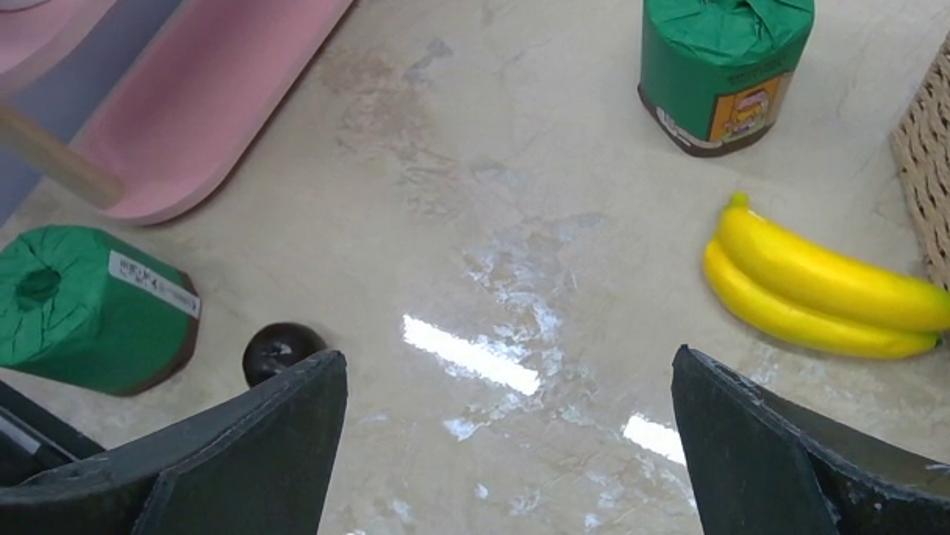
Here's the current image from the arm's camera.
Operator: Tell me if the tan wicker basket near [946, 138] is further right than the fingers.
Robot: Yes.
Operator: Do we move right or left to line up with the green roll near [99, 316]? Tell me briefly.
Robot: left
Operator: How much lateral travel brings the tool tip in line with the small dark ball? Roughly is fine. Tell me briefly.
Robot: Maybe 168 millimetres left.
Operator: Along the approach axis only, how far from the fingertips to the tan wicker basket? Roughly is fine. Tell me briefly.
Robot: 238 millimetres ahead.
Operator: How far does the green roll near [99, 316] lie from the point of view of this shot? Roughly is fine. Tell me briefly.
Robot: Roughly 427 millimetres.
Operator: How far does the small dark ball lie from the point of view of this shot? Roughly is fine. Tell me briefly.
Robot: It's 444 millimetres away.
